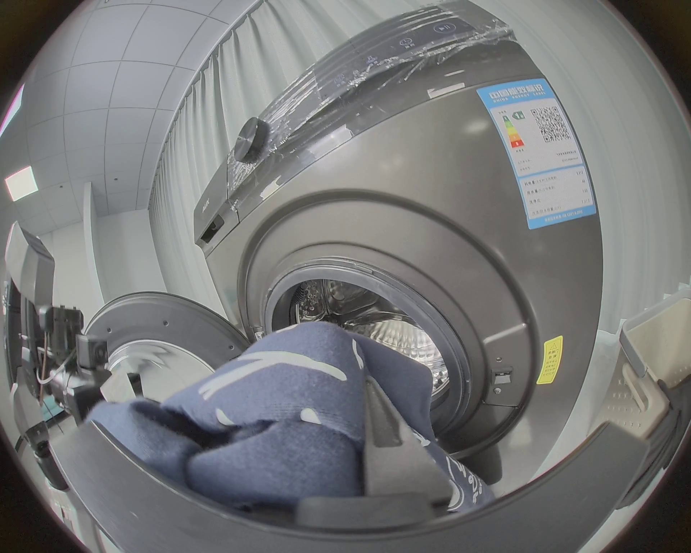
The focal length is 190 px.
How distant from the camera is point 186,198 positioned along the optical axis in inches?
54.50

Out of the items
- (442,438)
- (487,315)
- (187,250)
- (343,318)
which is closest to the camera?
(487,315)

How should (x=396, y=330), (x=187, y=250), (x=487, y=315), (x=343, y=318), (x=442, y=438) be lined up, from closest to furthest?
(x=487, y=315), (x=442, y=438), (x=396, y=330), (x=343, y=318), (x=187, y=250)

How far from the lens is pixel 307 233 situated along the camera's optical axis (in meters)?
0.205

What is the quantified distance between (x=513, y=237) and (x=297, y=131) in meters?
0.207

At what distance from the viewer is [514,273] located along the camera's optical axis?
0.112 m

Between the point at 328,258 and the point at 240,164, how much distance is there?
0.181 meters

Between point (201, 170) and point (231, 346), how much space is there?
1.588m

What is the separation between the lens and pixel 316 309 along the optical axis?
2.028ft

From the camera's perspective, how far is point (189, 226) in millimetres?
1463

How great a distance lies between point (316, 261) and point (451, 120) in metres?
0.180

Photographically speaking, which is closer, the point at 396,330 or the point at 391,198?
the point at 391,198

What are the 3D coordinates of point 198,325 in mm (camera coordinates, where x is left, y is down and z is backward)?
(260, 86, -270)

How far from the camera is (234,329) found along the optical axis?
317 millimetres

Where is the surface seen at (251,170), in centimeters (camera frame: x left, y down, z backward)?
(11.7, -13.0, -19.5)

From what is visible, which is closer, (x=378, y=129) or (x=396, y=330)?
(x=378, y=129)

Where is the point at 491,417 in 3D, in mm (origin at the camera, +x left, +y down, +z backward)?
(-167, 163, -148)

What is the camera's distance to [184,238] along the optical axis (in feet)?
5.275

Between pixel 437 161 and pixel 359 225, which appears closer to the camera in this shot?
pixel 437 161

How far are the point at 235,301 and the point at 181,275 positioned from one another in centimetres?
249.3

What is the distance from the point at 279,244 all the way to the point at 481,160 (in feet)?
0.750

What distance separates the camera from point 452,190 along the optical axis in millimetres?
118

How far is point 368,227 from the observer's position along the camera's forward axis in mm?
167
